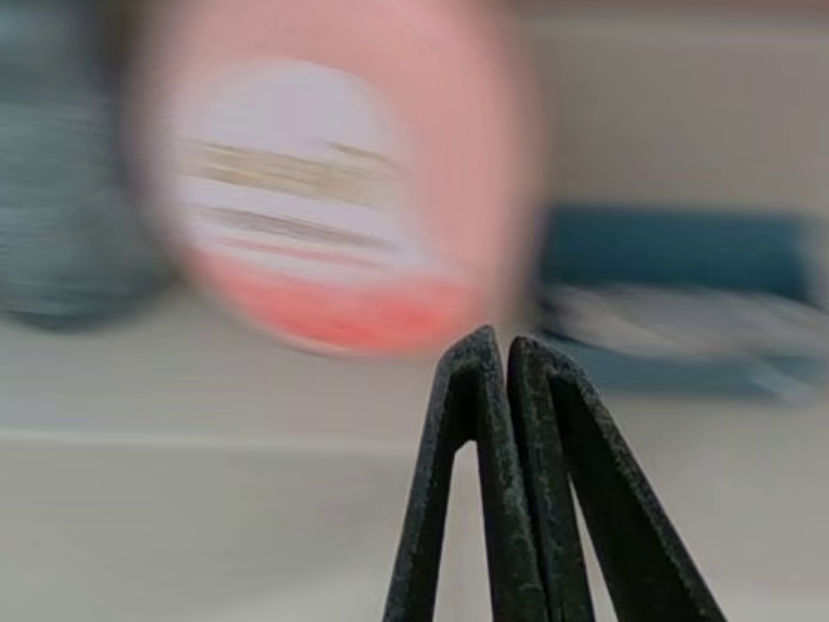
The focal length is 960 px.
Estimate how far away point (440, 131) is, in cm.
24.6
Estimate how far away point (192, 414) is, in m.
0.304
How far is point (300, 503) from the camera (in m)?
0.312
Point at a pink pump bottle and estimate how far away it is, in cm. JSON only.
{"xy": [342, 119], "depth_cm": 24.4}
